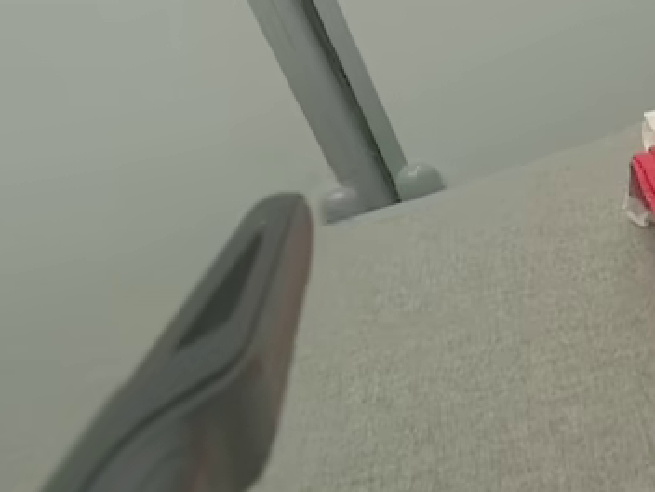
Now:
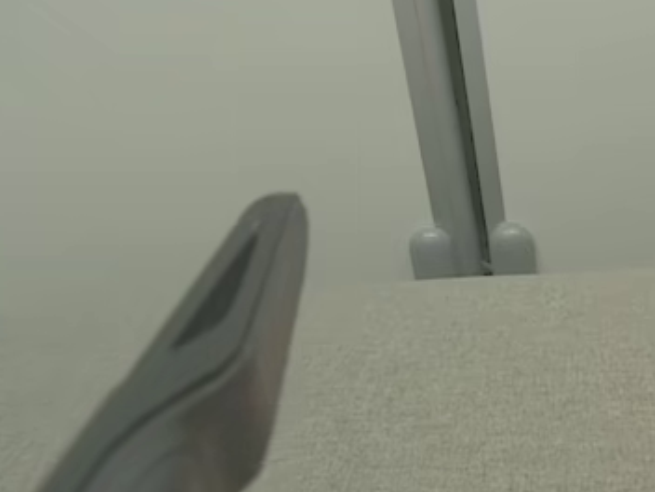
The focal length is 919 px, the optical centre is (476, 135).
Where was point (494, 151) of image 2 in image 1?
[377, 98]
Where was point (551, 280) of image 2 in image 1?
[414, 200]
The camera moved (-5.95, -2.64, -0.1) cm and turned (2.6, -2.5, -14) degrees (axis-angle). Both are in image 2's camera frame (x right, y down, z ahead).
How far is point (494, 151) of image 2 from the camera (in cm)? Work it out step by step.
Match in image 1: (377, 98)
Lens distortion: small
With the camera's turn undone = (377, 98) rotated by (-2.6, 2.5, 14) degrees = (424, 122)
Disparity in x = 424 - 494 = -70 px
Pixels from centre = 424 - 476 = -52 px
Depth = (focal length * move right - pixels from centre * move ahead) / disparity = (919 * (-5.95) - (-52) * (-0.1)) / (-70) = (-5468.05 - 5.2) / (-70) = -5473.25 / (-70) = 78.2 cm
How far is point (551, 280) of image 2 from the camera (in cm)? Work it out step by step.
Match in image 1: (414, 200)
Lens distortion: small
With the camera's turn undone = (414, 200) rotated by (-2.6, 2.5, 14) degrees = (435, 229)
Disparity in x = 435 - 551 = -116 px
Pixels from centre = 435 - 476 = -41 px
Depth = (focal length * move right - pixels from centre * move ahead) / disparity = (919 * (-5.95) - (-41) * (-0.1)) / (-116) = (-5468.05 - 4.1) / (-116) = -5472.15 / (-116) = 47.2 cm
